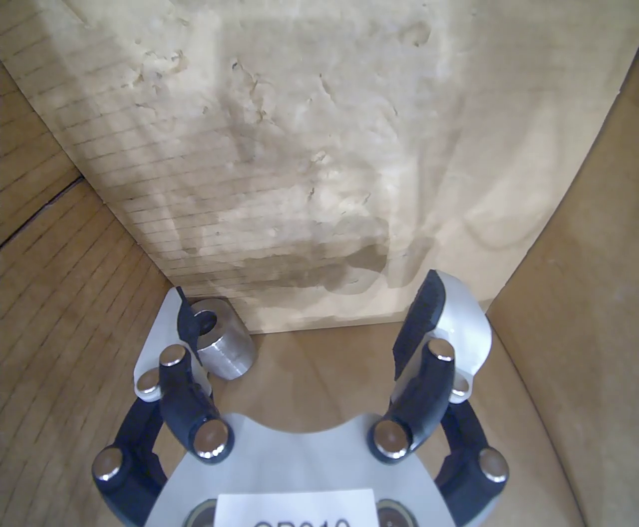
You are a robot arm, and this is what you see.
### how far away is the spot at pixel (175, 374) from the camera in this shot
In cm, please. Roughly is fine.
8

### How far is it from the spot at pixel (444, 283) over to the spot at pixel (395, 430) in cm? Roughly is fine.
5

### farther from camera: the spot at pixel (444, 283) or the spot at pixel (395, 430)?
spot at pixel (444, 283)

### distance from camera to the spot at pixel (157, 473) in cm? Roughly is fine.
7

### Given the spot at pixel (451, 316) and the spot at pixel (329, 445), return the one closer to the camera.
spot at pixel (329, 445)

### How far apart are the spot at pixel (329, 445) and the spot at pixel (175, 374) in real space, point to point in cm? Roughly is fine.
5

